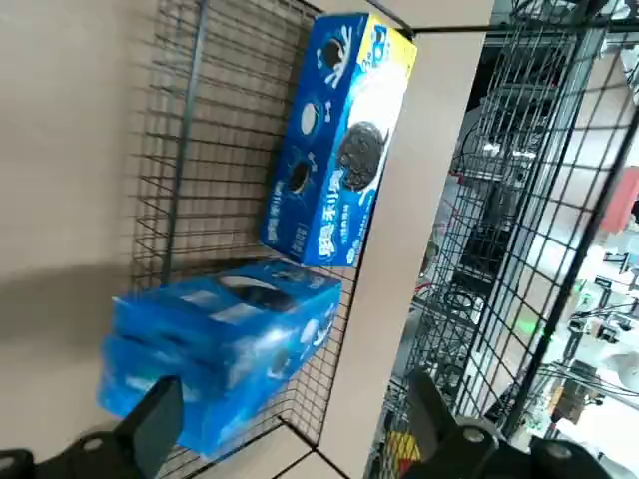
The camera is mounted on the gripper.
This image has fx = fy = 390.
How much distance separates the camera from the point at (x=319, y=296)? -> ~0.248 m
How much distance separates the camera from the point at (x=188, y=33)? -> ~0.226 m
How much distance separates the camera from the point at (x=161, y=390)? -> ~0.127 m
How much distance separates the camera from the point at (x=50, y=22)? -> ~0.180 m
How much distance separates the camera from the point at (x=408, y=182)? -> ~0.463 m
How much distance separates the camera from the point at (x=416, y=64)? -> ~0.399 m
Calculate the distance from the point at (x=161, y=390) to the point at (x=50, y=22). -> ~0.178 m
